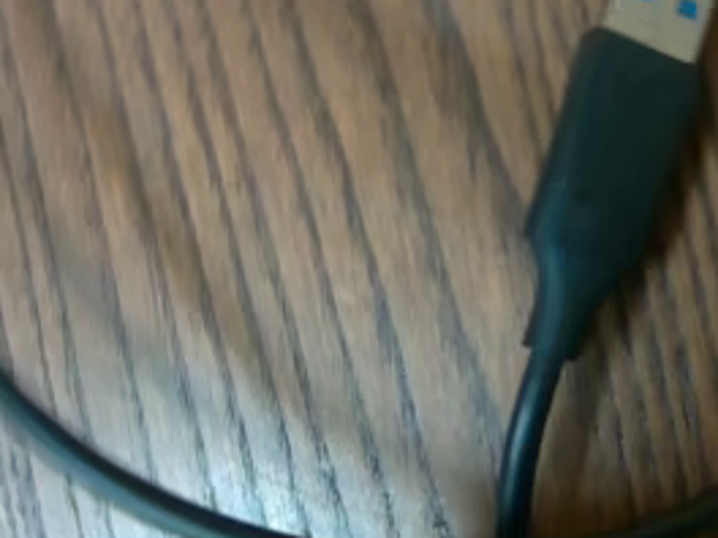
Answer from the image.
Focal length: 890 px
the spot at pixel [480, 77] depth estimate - 11.7 centimeters
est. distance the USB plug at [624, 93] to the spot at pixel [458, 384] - 4.2 centimeters
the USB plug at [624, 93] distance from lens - 10.0 centimeters
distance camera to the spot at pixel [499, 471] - 11.0 centimeters
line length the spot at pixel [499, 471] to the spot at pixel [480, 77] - 5.1 centimeters
